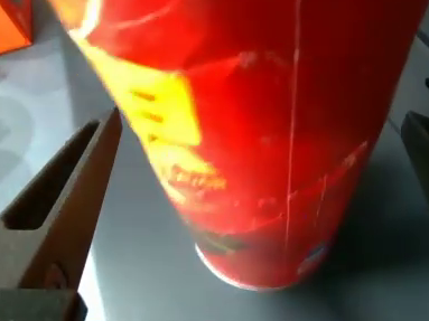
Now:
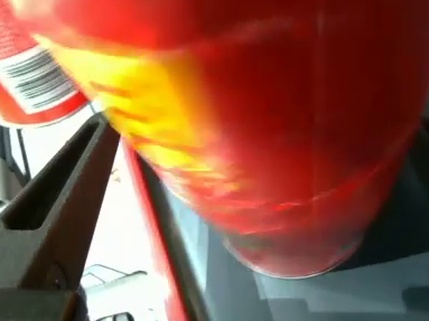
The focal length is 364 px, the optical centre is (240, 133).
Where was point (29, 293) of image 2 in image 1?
on the gripper
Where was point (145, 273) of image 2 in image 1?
out of view
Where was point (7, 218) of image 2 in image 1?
on the gripper
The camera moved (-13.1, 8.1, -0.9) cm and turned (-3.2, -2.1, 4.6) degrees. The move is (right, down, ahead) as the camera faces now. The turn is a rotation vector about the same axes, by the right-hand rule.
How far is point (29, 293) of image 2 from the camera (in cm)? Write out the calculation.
In image 1: it moves with the camera, so can't triangulate
Estimated depth ≈ 6.1 cm
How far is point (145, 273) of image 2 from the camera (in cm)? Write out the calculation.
In image 1: out of view, so can't triangulate
Estimated depth ≈ 17.0 cm
